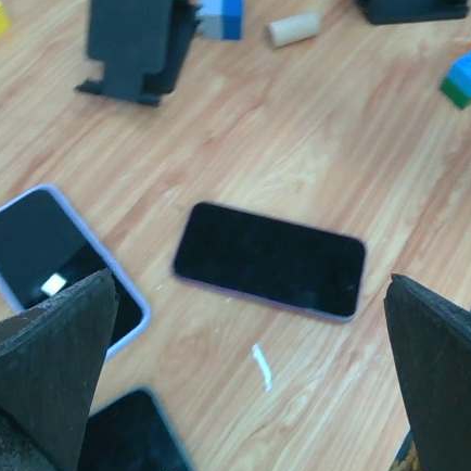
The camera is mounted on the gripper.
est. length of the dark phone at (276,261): 14.4 centimeters.
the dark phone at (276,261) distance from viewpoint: 36.8 centimeters.
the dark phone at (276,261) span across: 6.6 centimeters.
